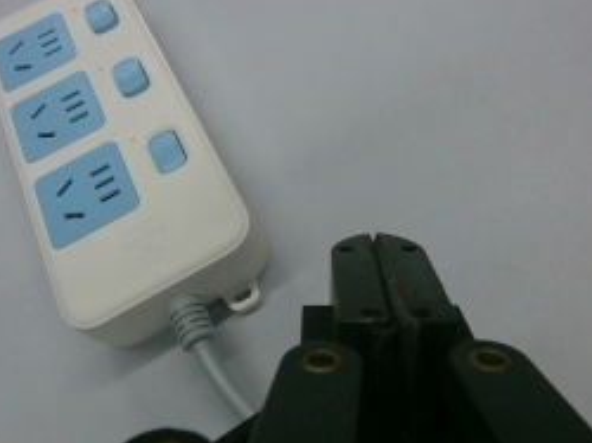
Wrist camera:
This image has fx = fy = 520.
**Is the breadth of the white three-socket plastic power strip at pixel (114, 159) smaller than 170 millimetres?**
yes

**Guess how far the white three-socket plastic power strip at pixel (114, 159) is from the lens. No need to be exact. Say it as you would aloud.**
one hundred ninety-one millimetres

